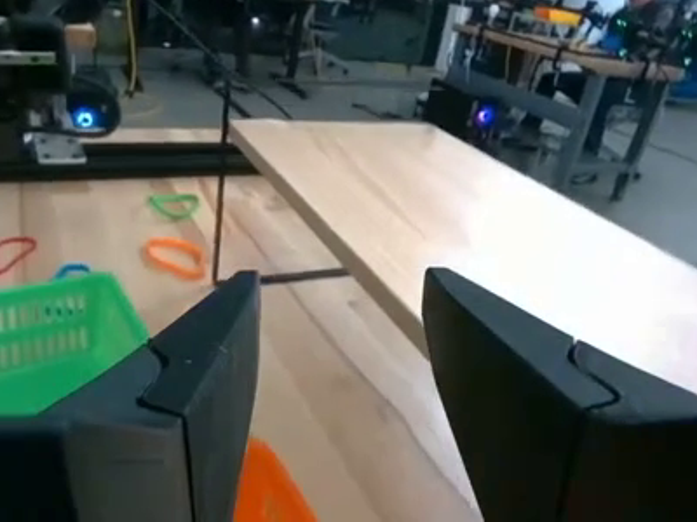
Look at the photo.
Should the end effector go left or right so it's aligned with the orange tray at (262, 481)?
From what I can see, left.
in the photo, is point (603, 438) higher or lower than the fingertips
In the photo, point (603, 438) appears lower than the fingertips.
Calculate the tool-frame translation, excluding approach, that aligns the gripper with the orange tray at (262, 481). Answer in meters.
You'd move 0.028 meters left and 0.154 meters down.
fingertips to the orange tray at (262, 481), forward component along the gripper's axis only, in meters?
Roughly 0.103 meters.
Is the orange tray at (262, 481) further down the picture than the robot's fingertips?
Yes.
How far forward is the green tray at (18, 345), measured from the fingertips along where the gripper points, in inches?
Roughly 8.1 inches.
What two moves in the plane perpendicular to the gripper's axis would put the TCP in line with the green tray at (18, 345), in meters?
Move the gripper 0.189 meters left and 0.152 meters down.
